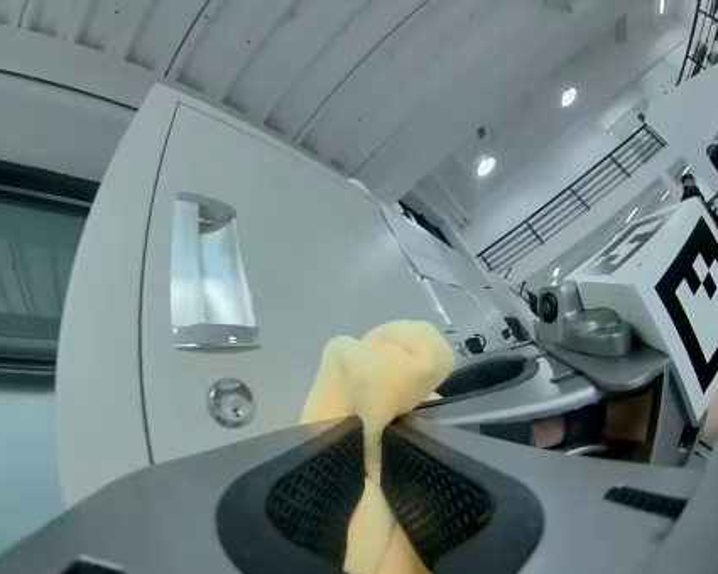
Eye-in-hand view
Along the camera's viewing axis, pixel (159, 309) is 99mm out.
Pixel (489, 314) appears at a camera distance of 614mm.
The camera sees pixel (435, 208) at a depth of 5318mm.
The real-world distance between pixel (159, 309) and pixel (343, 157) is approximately 1647mm.
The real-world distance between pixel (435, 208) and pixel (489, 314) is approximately 5207mm.
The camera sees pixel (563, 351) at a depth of 111mm.
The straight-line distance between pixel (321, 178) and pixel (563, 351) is 321mm.
